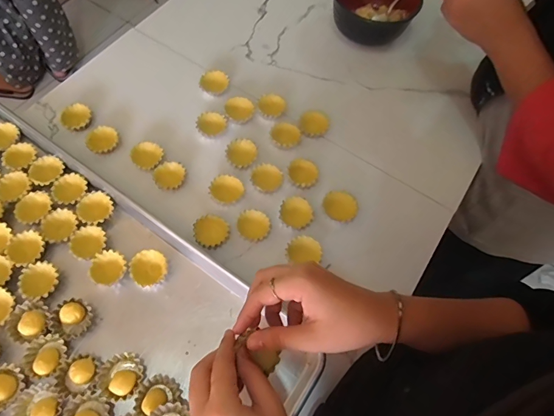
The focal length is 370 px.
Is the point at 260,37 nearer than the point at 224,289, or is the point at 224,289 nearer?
the point at 224,289

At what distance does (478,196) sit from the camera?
0.573 meters

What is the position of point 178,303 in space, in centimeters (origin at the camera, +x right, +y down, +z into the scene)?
(-12.1, 11.7, 44.7)

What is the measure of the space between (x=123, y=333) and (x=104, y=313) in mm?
35

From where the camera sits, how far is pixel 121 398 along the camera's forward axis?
38.7 centimetres

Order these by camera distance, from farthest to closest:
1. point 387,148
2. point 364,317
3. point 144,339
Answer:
point 387,148 → point 144,339 → point 364,317

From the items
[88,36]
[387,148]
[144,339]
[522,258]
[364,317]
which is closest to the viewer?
[364,317]

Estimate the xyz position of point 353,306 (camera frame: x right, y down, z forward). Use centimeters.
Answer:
(5.9, 7.7, 29.4)

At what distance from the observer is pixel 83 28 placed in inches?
67.66

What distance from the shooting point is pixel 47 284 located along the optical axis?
0.424m

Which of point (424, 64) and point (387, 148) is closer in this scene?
point (387, 148)

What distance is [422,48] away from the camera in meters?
0.635

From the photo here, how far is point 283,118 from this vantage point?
55.9 cm

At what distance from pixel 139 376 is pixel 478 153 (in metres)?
0.538

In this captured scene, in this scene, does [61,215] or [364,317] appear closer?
[364,317]

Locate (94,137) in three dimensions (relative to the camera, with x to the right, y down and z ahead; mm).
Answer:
(-260, -100, 512)

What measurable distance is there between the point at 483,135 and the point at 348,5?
0.330 meters

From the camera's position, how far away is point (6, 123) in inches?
19.99

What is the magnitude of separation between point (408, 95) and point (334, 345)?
45.5 cm

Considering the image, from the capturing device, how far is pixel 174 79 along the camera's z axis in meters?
0.579

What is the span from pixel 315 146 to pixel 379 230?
0.494 feet

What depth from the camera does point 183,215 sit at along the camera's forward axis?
1.618 ft

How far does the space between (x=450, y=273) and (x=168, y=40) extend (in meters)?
0.705
